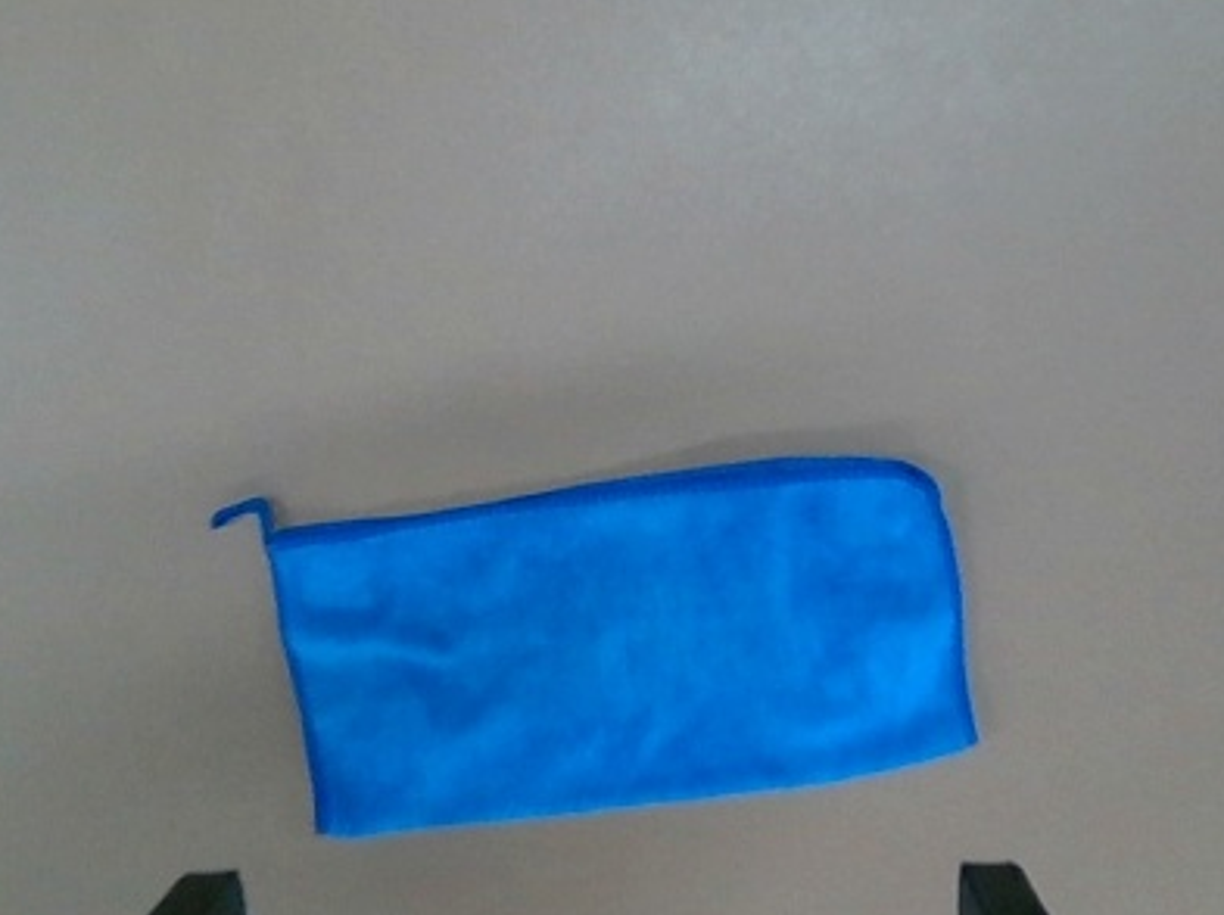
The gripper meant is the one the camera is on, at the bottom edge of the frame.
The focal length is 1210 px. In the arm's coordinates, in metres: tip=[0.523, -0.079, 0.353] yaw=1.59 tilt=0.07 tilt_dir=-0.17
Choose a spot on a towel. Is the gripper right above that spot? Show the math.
Towel: at (624, 642)
Going straight down, the gripper lands at: (660, 439)
Offset right in the picture ≈ -0.017 m
Offset up in the picture ≈ -0.089 m
Picture right, in the arm's axes = (cos(yaw), sin(yaw)) = (cos(1.59), sin(1.59)) = (-0.019, 1.000)
Picture up, in the arm's axes = (-sin(yaw), cos(yaw)) = (-1.000, -0.019)
Move = offset right × picture right + offset up × picture up = -0.017 × (-0.019, 1.000) + (-0.089) × (-1.000, -0.019) = (0.089, -0.015) m
Target = tip + move = (0.523, -0.079) + (0.089, -0.015) = (0.612, -0.094) m
Distance to move = √(0.089² + (-0.015)²) = 0.090 m
Lined up (within 0.02 m)? 0.090 ≥ 0.02, so no
